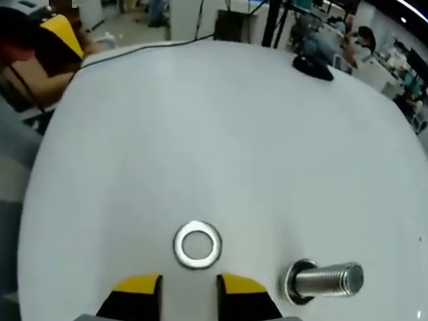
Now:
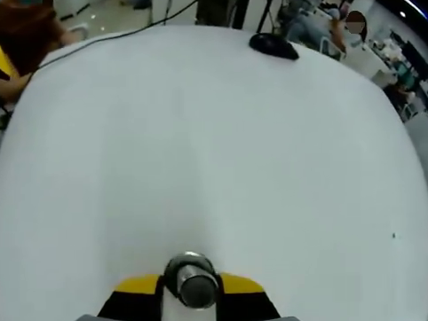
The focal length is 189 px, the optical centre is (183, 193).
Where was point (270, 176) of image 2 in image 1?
[340, 189]
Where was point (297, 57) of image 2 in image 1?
[332, 78]
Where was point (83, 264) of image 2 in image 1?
[184, 286]
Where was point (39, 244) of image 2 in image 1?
[115, 265]
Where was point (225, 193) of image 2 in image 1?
[315, 204]
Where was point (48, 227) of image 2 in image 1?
[129, 243]
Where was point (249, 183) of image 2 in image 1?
[328, 195]
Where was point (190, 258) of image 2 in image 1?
[302, 264]
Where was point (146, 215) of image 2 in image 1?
[255, 227]
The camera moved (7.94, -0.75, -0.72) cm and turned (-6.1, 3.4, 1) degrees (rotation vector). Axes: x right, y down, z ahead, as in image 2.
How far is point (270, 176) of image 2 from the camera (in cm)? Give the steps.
Match in image 1: (340, 189)
Lens distortion: too large to triangulate
Estimated depth ≈ 17.0 cm
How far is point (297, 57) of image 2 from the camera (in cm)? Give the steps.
Match in image 1: (332, 78)
Lens distortion: too large to triangulate
Estimated depth ≈ 25.3 cm
